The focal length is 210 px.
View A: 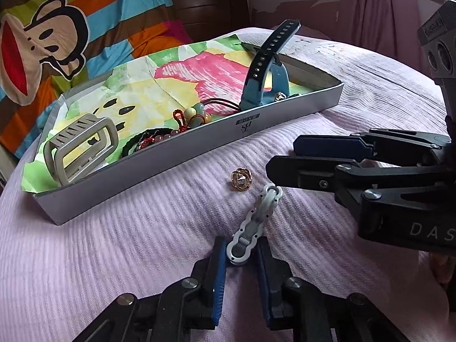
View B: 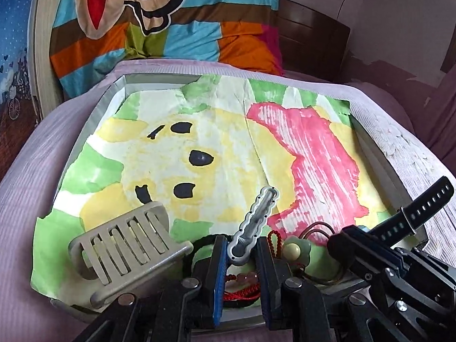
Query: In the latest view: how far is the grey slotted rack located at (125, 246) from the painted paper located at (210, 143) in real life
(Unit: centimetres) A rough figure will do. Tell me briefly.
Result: Close to 14 centimetres.
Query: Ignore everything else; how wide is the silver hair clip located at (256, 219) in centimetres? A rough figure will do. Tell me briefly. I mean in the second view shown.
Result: I'd say 1 centimetre.
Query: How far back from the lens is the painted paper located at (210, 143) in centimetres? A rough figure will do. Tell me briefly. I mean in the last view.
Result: I'd estimate 20 centimetres.
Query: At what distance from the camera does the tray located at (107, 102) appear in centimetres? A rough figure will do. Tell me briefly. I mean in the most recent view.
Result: Approximately 17 centimetres.
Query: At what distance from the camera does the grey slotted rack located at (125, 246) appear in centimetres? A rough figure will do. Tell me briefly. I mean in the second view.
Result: Roughly 8 centimetres from the viewpoint.
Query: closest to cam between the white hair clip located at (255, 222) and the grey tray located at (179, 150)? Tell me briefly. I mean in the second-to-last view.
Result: The white hair clip, by the look of it.
